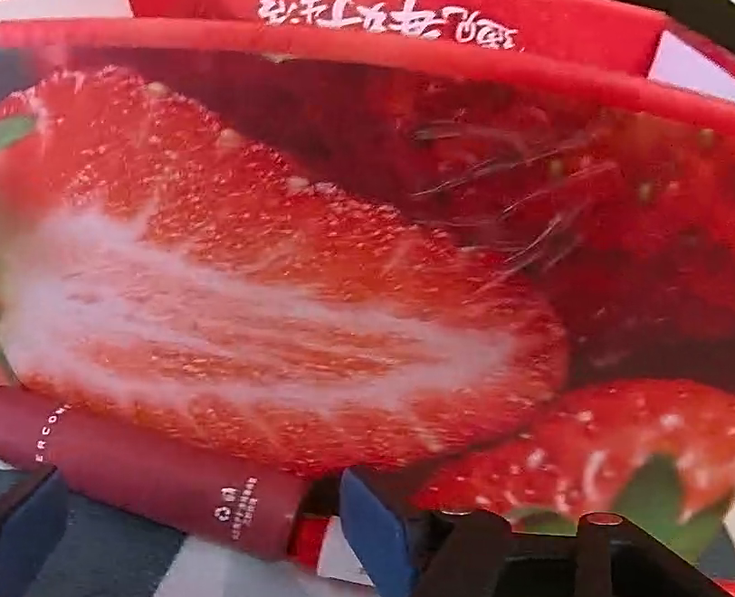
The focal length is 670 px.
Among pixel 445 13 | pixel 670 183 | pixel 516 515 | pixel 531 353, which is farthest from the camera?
pixel 445 13

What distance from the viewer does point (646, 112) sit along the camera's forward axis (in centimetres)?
11.2

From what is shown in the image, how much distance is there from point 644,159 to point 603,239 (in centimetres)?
1.8

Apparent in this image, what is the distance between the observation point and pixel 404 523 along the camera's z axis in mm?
98

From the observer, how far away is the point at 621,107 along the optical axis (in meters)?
0.113

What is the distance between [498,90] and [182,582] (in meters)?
0.138

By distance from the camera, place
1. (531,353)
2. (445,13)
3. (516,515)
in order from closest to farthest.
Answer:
(531,353) < (516,515) < (445,13)

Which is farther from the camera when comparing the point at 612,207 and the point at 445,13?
the point at 445,13

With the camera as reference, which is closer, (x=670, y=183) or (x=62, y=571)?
(x=670, y=183)

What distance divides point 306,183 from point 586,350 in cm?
6.8

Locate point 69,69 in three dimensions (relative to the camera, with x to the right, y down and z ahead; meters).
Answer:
(-0.064, -0.052, 0.133)

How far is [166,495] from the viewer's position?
0.534 ft

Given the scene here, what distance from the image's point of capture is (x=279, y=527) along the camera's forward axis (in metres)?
0.159

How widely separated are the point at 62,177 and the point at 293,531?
0.103m

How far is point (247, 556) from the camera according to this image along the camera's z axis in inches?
6.69

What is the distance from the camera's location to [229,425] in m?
0.173

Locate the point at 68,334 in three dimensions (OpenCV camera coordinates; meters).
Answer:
(-0.081, 0.010, 0.172)

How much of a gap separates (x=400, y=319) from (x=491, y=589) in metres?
0.076

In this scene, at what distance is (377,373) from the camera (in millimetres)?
153

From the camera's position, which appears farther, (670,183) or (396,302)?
(396,302)

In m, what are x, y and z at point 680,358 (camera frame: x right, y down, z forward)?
(0.068, 0.012, 0.133)

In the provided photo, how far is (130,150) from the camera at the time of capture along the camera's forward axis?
0.458ft
